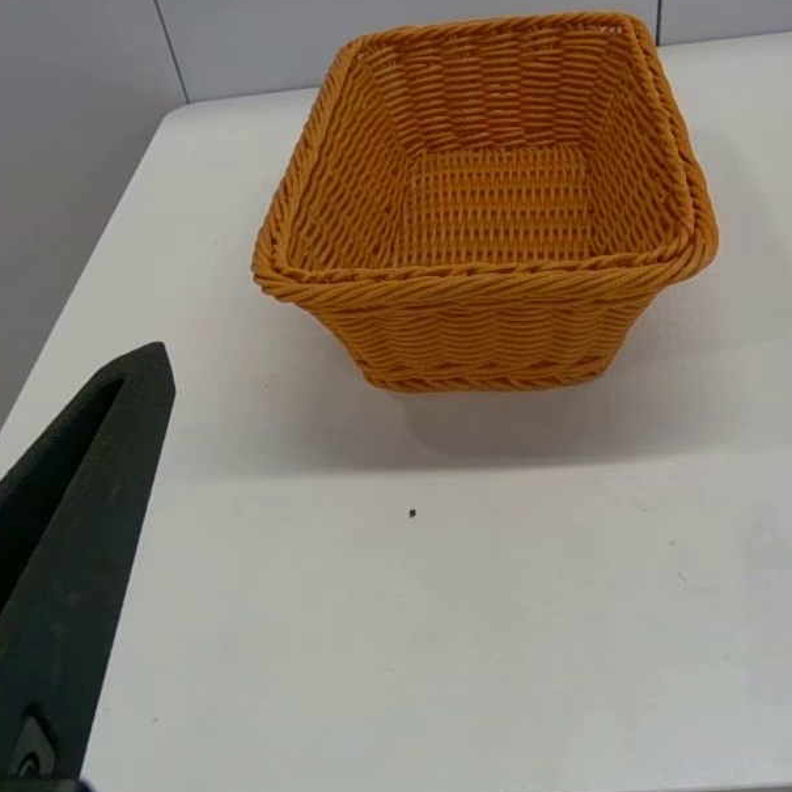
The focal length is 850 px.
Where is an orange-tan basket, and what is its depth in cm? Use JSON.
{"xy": [491, 197], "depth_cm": 54.1}
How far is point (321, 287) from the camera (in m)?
0.345
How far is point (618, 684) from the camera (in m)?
0.303
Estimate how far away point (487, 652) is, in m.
0.318
